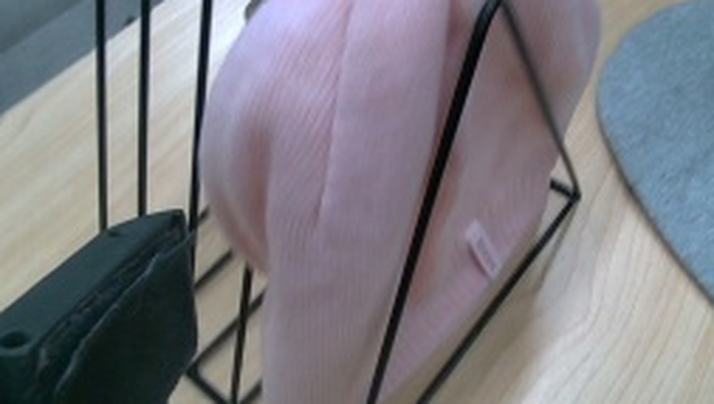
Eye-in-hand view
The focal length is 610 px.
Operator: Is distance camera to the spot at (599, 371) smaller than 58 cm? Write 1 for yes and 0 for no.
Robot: 1
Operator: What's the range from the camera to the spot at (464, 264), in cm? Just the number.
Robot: 27.9
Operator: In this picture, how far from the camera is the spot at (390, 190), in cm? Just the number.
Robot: 14.7
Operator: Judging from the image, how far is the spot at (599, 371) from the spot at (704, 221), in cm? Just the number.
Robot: 9.8
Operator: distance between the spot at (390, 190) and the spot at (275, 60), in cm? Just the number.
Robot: 4.0
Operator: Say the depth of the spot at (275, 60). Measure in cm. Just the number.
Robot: 14.2
